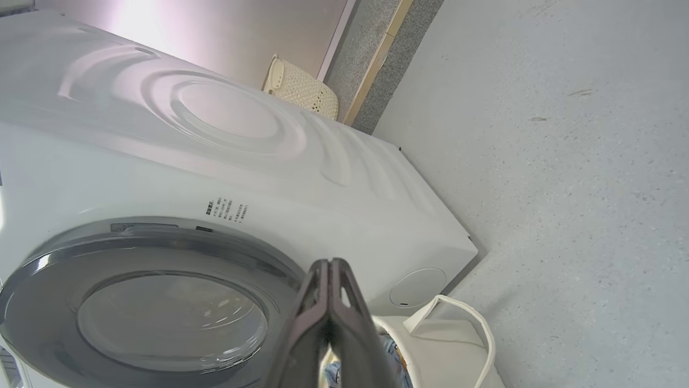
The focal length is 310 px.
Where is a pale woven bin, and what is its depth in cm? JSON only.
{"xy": [291, 85], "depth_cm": 95.2}
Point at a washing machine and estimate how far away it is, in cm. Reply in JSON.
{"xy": [150, 194], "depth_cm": 35.8}
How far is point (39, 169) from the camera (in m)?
0.32
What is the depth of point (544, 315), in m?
0.45
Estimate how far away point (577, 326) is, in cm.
41.2
